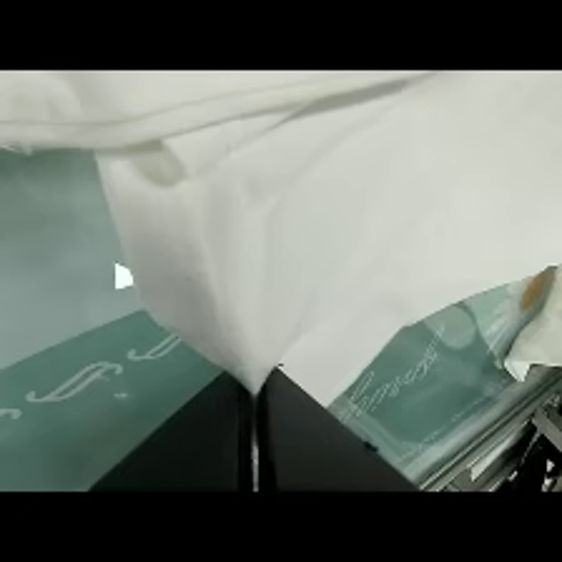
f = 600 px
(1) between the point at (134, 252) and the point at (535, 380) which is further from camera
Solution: the point at (535, 380)
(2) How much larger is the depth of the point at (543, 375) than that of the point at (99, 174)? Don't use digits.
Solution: eighteen inches
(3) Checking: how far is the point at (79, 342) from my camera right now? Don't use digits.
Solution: seven inches
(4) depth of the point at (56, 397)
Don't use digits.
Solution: eight inches
